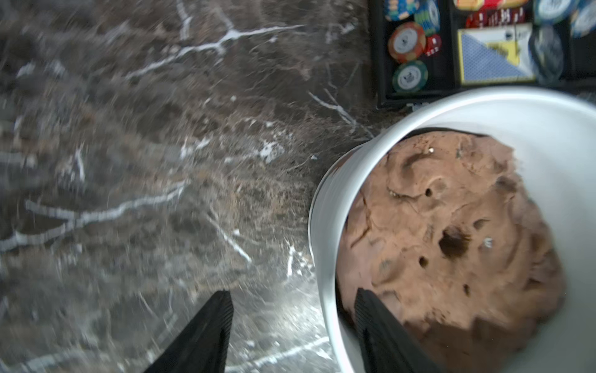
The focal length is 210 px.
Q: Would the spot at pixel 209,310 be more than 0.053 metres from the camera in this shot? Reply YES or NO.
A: YES
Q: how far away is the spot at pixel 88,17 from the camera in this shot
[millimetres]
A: About 303 millimetres
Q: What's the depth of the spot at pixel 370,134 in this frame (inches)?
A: About 11.3 inches
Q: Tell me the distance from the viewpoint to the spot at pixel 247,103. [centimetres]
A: About 29.2 centimetres
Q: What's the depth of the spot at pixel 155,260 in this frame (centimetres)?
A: About 28.6 centimetres
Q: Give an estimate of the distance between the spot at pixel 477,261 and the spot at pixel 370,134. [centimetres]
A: About 17.6 centimetres
